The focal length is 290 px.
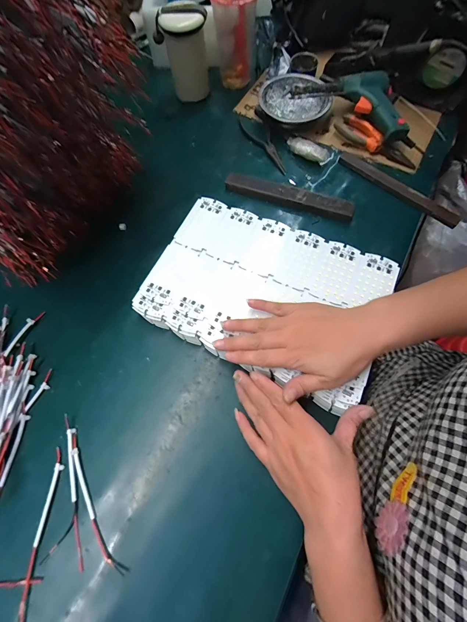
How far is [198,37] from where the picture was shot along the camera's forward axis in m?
0.495

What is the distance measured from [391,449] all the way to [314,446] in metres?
0.086

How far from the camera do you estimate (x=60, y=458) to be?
1.089 ft

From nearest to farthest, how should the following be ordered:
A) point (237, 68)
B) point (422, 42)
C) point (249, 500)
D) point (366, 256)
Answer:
point (249, 500) < point (366, 256) < point (422, 42) < point (237, 68)

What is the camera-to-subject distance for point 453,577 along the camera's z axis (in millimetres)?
181

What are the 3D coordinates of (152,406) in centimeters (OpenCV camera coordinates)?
(-9.9, 11.7, 35.4)

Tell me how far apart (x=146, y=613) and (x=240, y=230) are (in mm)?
441

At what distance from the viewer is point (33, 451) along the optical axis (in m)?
0.339

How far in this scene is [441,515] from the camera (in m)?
0.202

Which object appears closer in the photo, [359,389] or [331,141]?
[359,389]

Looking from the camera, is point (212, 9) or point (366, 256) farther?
point (212, 9)

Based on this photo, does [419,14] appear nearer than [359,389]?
No

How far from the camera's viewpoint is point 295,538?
0.295m

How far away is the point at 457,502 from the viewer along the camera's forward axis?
20.1 centimetres

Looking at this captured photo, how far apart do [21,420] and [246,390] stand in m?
0.271

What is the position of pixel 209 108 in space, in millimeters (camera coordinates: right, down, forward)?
(-48, -404, 580)

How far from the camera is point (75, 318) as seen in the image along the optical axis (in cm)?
40.6

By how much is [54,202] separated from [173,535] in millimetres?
444

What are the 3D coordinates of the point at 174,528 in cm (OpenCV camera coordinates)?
(-6.2, 23.0, 30.6)

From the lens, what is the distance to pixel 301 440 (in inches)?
11.34

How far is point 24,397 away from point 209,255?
29.2 cm

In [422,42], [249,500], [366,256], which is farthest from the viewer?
[422,42]

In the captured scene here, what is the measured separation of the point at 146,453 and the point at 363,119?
627mm
